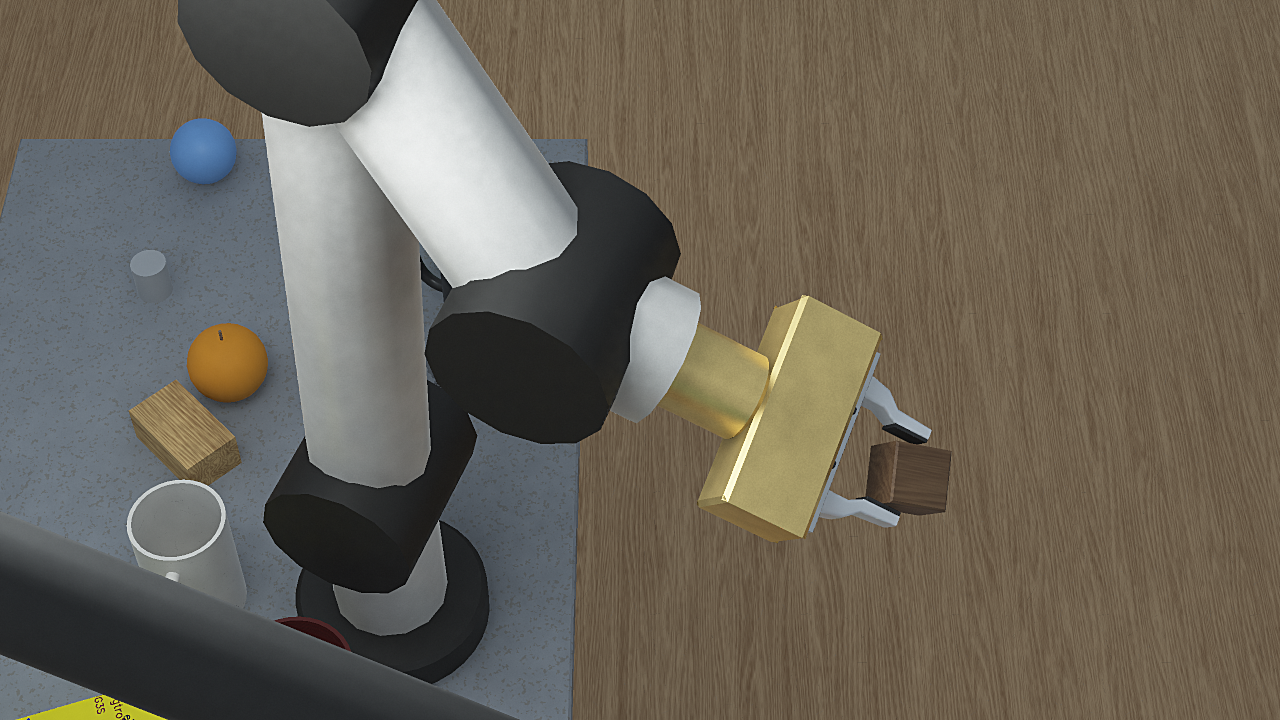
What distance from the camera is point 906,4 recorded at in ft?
10.500

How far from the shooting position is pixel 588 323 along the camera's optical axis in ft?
3.722

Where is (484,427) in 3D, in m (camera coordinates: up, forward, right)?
(-0.054, 1.710, -0.124)

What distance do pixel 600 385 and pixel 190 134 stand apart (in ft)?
2.678

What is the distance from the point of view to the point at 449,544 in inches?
62.91

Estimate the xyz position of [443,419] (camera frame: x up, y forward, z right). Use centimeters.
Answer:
(-4.0, 145.5, -13.3)

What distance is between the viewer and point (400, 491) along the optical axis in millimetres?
1415

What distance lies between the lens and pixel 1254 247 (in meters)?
2.893

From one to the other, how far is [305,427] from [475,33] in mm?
1852

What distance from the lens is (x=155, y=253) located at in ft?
5.848

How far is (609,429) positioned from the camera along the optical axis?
270.7 cm

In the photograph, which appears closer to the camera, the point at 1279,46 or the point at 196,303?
the point at 196,303

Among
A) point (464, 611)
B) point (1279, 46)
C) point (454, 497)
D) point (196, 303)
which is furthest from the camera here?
point (1279, 46)

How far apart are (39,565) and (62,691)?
0.759 meters

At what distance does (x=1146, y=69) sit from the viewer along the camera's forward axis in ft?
10.204

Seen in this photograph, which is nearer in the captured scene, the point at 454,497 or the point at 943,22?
the point at 454,497

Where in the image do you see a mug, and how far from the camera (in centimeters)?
(184, 531), 159.7 centimeters

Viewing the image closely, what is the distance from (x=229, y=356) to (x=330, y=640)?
0.306 meters
